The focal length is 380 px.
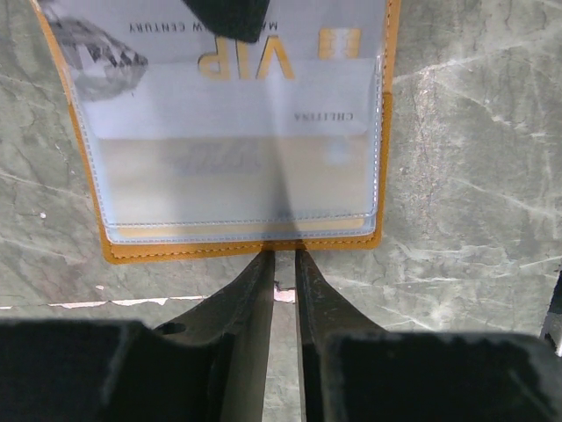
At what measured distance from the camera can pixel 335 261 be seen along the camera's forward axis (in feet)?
0.501

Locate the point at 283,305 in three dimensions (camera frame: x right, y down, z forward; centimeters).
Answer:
(0.1, 4.1, 16.4)

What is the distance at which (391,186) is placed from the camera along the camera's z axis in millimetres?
137

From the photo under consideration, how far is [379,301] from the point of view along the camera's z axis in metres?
0.162

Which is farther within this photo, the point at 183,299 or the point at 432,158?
the point at 183,299

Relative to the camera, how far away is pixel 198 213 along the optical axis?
0.426ft

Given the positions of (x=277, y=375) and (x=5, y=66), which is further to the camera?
(x=277, y=375)

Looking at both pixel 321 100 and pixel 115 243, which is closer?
pixel 321 100

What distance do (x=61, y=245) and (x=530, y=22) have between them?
182 millimetres

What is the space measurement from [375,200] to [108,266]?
109 mm

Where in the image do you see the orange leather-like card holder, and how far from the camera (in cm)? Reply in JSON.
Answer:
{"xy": [237, 251], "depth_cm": 14.6}

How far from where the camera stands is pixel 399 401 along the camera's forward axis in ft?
0.096

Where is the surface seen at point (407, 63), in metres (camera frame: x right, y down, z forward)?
(0.040, -0.046, 0.117)

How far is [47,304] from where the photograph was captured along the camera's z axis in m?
0.166

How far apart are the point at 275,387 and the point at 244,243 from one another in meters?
0.091

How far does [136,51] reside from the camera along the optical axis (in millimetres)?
106

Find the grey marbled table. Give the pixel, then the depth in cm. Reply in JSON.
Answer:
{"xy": [491, 176], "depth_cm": 13.4}

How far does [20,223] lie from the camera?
14.8cm
